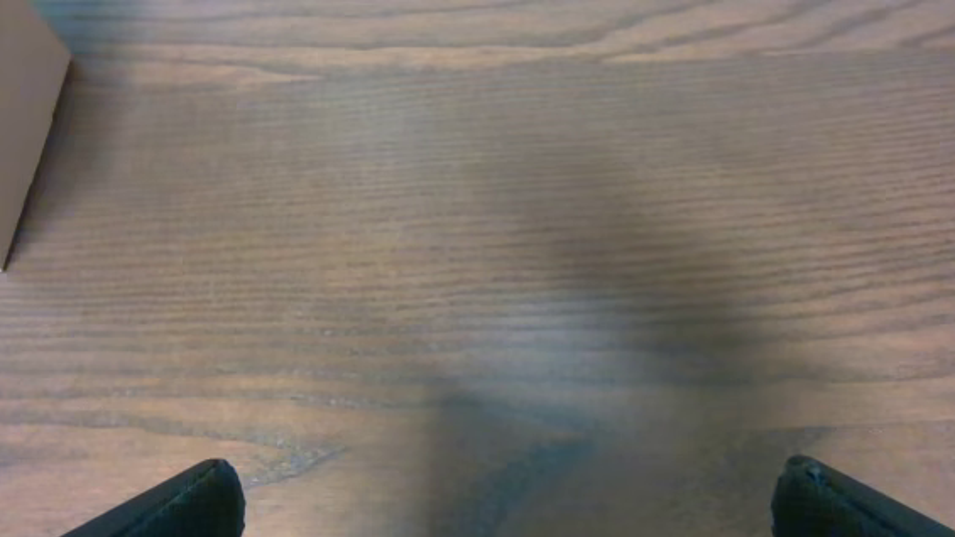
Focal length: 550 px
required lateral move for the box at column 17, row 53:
left
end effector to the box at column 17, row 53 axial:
8 inches
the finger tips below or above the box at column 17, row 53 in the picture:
below
